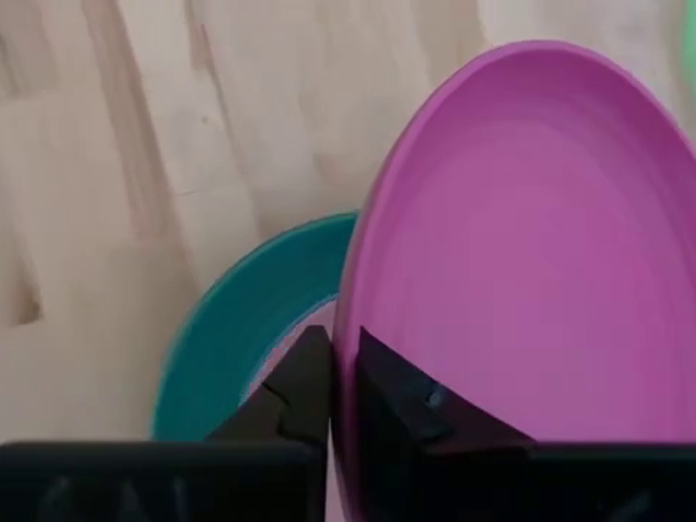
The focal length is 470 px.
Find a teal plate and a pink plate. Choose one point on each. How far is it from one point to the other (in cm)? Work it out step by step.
Teal plate: at (279, 283), depth ≈ 25.9 cm
Pink plate: at (543, 276), depth ≈ 14.8 cm
Offset across the image ≈ 8.6 cm
Depth offset = 25.9 - 14.8 = 11.1 cm
Total distance = √(offset across the image² + depth offset²) = √(8.6² + 11.1²) = 14.0 cm
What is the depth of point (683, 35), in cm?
35.0
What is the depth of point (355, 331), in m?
0.095
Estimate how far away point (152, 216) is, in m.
0.289
